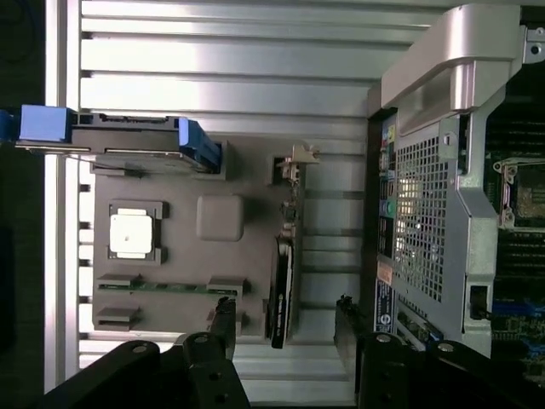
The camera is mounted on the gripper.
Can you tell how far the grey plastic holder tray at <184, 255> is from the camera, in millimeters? 350 millimeters.
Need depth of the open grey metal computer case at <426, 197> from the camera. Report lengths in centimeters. 24.1 centimeters.
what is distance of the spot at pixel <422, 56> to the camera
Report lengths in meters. 0.218 meters.
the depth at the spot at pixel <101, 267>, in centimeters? 34.9 centimeters.
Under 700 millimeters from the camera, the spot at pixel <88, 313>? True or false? True.
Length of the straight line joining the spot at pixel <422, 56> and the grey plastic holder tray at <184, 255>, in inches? 10.8 inches.
